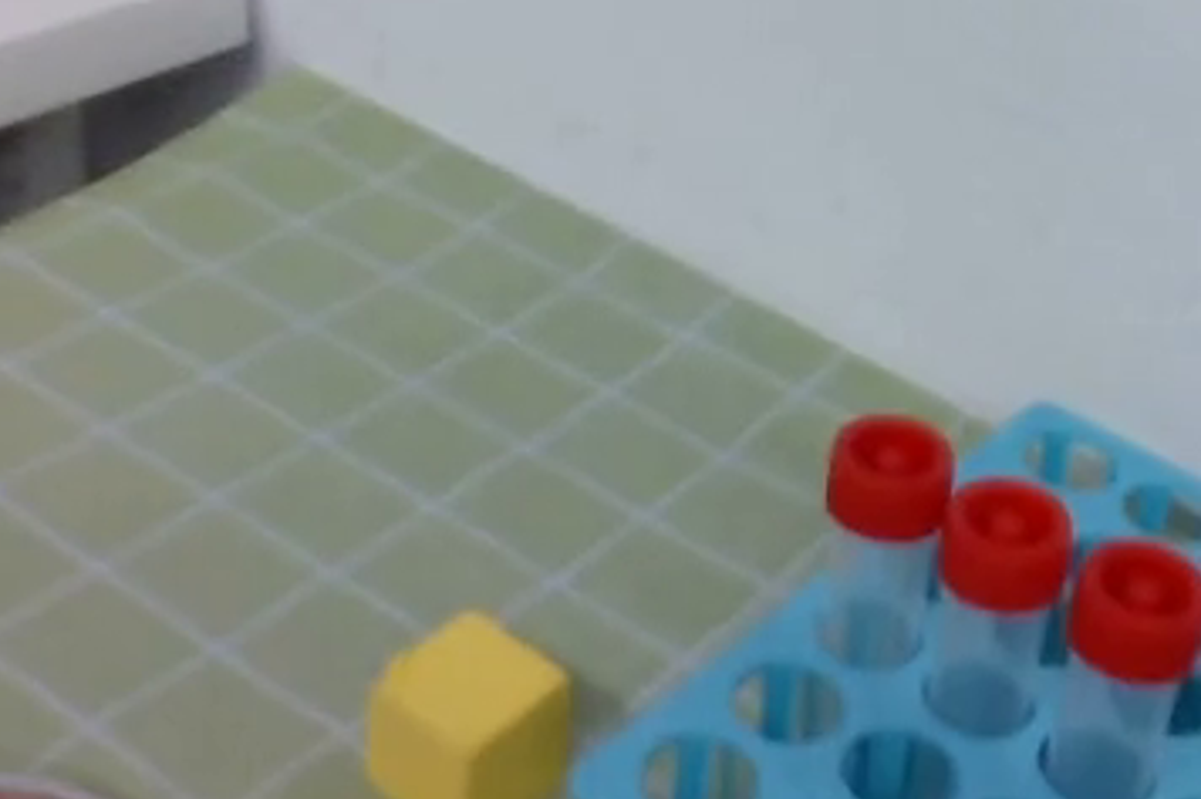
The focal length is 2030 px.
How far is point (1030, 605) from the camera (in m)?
0.48
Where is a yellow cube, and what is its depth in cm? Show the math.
Location: (470, 713)
Edge pixels: (389, 668), (552, 793)
Size in pixels = sqrt((552 - 389)^2 + (793 - 668)^2) = 205 px
Physical size ≈ 5.5 cm
Distance = focal length * physical size / size in pixels = 2030 * 5.5 / 205 = 54.5 cm
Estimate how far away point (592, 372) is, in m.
0.69
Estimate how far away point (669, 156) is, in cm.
68.8
